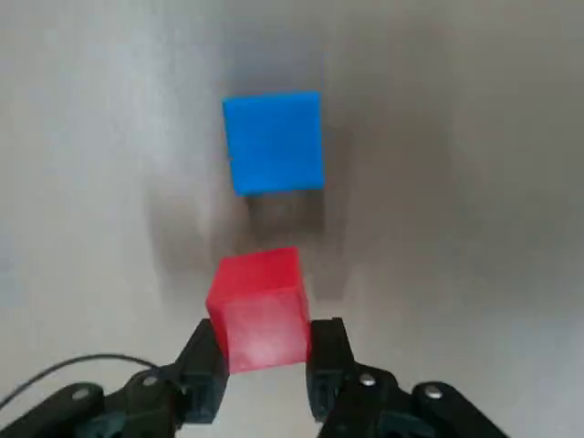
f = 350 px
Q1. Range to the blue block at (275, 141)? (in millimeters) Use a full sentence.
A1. The camera sees the blue block at (275, 141) at a depth of 127 millimeters.

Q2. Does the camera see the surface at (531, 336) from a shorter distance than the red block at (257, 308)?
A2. no

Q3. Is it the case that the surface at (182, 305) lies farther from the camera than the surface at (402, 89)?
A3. yes

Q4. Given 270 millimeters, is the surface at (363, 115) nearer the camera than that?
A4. yes

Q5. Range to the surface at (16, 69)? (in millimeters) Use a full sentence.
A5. The surface at (16, 69) lies at roughly 142 millimeters from the camera.

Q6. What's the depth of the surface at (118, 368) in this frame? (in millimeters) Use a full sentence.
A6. The surface at (118, 368) lies at roughly 194 millimeters from the camera.

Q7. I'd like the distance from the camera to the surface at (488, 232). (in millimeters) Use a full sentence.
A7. The surface at (488, 232) appears at a camera distance of 186 millimeters.

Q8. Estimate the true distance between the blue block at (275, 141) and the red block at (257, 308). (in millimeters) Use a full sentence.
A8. The distance separating the blue block at (275, 141) and the red block at (257, 308) is roughly 59 millimeters.

